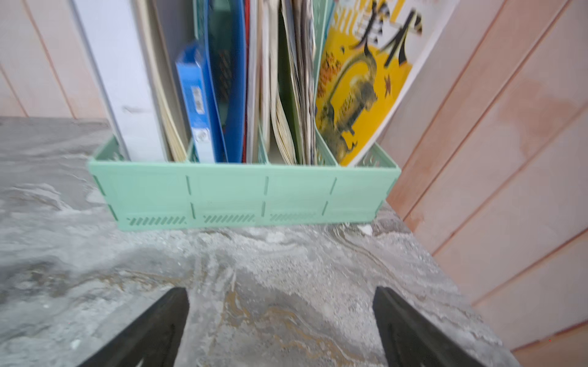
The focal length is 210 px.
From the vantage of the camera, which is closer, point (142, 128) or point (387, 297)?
point (387, 297)

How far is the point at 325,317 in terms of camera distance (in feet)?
0.662

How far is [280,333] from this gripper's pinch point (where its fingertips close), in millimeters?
121

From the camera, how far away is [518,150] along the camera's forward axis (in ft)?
0.759

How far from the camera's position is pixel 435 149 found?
0.320m

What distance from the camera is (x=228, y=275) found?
0.217m

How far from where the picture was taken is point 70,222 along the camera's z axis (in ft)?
0.772

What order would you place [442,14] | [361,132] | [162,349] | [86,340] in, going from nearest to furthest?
[162,349]
[86,340]
[442,14]
[361,132]

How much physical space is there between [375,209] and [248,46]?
0.246m

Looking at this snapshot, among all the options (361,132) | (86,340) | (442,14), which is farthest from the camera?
(361,132)

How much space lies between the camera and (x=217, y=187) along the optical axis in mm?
219

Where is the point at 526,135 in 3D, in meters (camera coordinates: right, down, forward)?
(0.267, -0.046, 0.224)

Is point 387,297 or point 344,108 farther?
point 344,108

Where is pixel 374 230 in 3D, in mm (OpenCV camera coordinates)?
(132, 67, 293)

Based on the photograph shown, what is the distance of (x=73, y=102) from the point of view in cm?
37.0

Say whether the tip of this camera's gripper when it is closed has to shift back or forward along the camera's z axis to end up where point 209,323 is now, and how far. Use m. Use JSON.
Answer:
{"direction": "forward", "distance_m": 0.089}

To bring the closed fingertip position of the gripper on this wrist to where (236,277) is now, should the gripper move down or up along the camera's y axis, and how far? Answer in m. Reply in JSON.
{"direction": "down", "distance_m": 0.045}

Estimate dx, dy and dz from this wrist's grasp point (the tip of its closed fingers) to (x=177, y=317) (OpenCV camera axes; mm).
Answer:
(-44, 2, -10)

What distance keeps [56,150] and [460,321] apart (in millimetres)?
581

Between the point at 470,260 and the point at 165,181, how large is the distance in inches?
15.68

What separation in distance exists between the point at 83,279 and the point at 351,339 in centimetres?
25.8

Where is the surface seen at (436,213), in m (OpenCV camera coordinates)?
(0.245, 0.048, 0.325)

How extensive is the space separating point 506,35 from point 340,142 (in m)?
0.211

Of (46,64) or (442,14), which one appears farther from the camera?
(46,64)

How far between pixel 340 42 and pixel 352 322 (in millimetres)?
356

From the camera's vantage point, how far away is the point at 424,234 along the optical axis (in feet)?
1.128

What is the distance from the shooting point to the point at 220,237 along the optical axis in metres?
0.249
